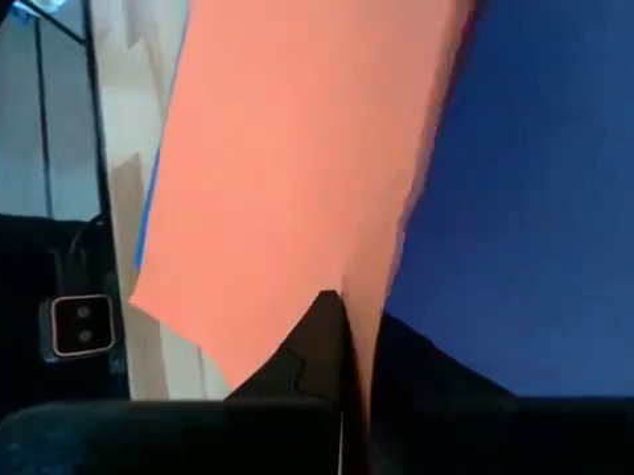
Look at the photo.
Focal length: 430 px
> Which one is deeper in the image, the point at (x=49, y=348) or the point at (x=481, y=45)?
Probably the point at (x=49, y=348).
> camera to the point at (x=57, y=193) distance pls
(in inches) A rough figure will do.
Roughly 80in from the viewpoint.
> Checking: how far is the point at (x=23, y=158) from my camera right now? (in inches) A rough figure will do.
Somewhere near 90in.
